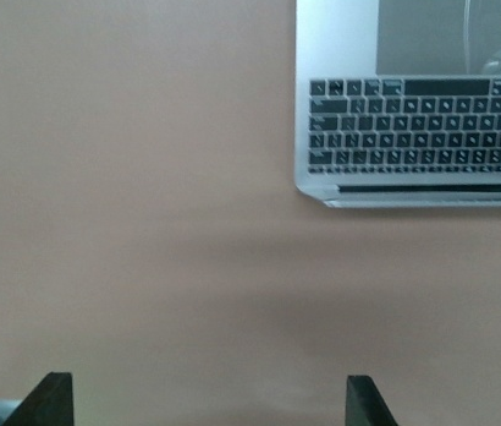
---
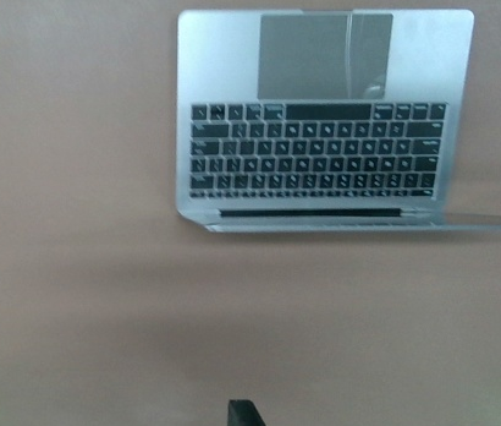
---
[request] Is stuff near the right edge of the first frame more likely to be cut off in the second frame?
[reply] no
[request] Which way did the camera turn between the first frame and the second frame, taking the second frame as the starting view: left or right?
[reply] left
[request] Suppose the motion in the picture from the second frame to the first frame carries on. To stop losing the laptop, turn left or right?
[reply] right
